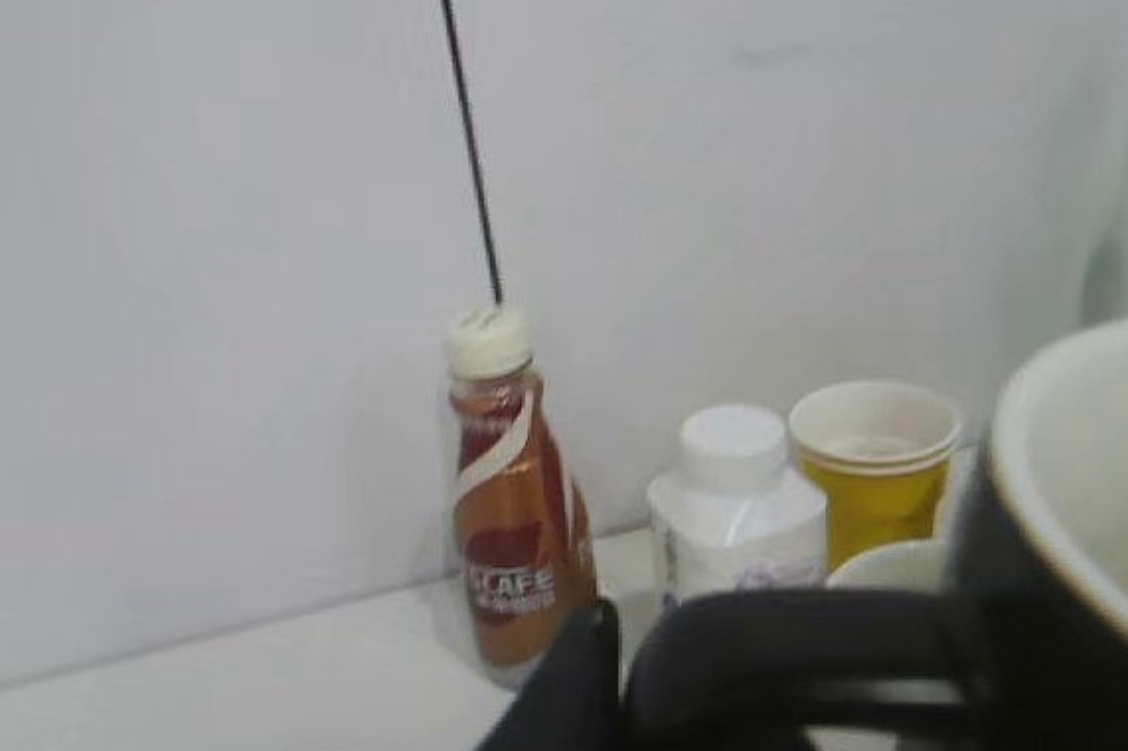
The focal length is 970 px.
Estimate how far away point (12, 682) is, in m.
0.46
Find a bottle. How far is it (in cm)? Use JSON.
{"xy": [524, 536], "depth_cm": 38.2}
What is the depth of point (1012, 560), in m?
0.08
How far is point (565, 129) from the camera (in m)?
0.43
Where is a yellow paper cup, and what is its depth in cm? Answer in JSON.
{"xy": [876, 439], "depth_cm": 44.9}
